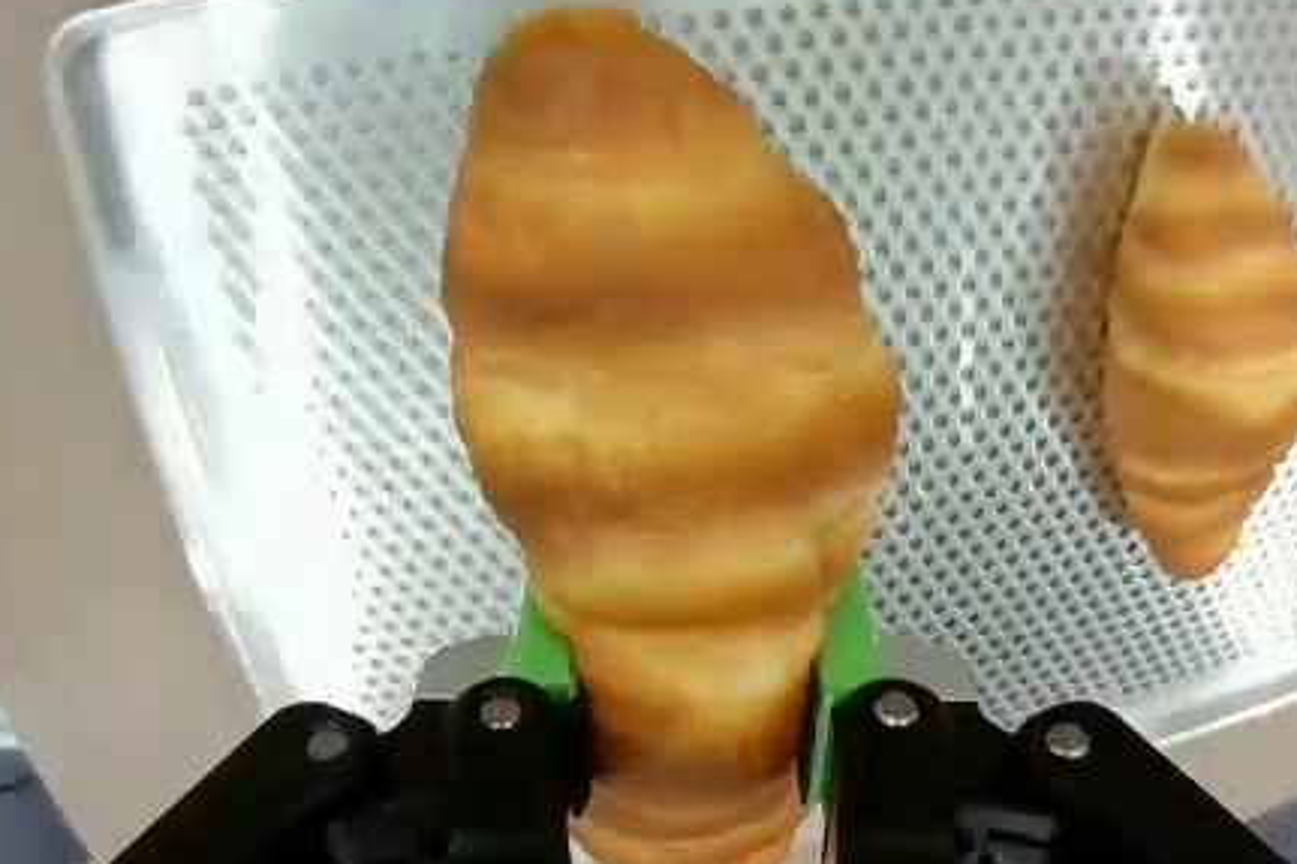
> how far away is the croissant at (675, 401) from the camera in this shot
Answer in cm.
It's about 10.3 centimetres away.
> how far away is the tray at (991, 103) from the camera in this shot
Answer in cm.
It's about 27.5 centimetres away.
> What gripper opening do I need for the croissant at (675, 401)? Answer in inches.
About 1.7 inches across.
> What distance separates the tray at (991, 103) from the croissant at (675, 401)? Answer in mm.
About 197 millimetres, straight-line.
